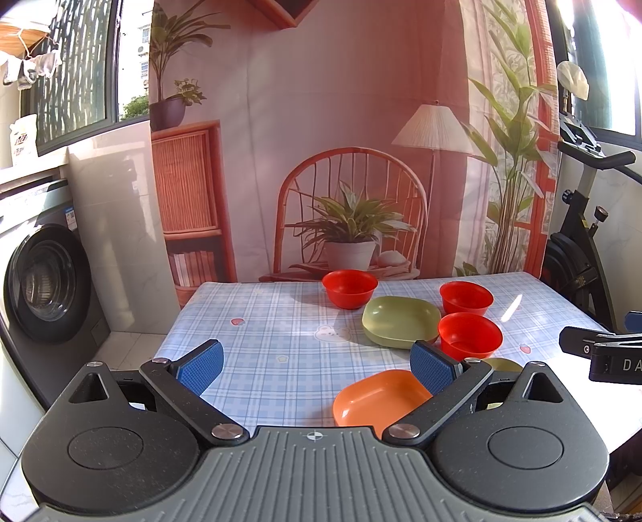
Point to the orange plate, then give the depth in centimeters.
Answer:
(377, 398), 38.7 centimeters

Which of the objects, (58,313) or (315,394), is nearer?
(315,394)

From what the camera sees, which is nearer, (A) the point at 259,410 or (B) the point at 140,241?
(A) the point at 259,410

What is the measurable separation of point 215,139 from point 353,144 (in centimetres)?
34.4

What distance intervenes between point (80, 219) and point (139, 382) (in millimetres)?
1469

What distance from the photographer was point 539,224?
793 millimetres

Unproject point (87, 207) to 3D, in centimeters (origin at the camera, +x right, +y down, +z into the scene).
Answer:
(-105.0, -29.4, 106.8)

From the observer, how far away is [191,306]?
0.641 metres

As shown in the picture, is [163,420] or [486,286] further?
[486,286]

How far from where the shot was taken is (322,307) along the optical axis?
2.063 feet

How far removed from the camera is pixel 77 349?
1.017m

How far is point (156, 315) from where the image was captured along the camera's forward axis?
1322mm

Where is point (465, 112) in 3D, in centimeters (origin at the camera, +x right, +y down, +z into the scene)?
(40.6, -42.8, 65.3)

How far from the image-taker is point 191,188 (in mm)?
721

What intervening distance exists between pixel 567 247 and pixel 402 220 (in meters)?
0.677

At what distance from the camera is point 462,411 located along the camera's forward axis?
0.070m

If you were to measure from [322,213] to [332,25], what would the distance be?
1.660ft

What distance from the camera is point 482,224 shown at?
80.1cm
